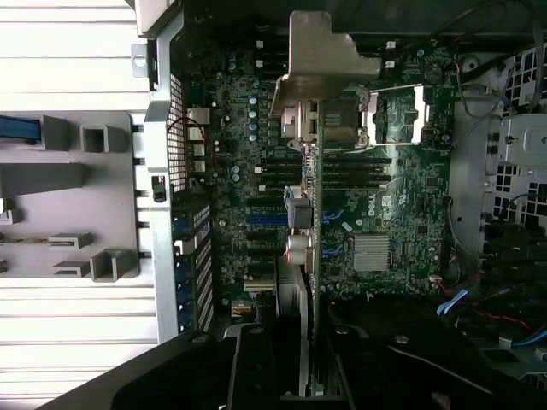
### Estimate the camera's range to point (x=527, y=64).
About 36.3 cm from the camera.

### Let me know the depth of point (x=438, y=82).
Roughly 38.6 cm from the viewpoint.

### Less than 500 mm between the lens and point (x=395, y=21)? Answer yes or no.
Yes.

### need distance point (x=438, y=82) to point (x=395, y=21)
Just about 9.3 cm.

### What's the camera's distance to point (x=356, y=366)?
I'd say 8.5 cm.

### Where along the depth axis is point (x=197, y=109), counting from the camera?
It's about 36.0 cm away.

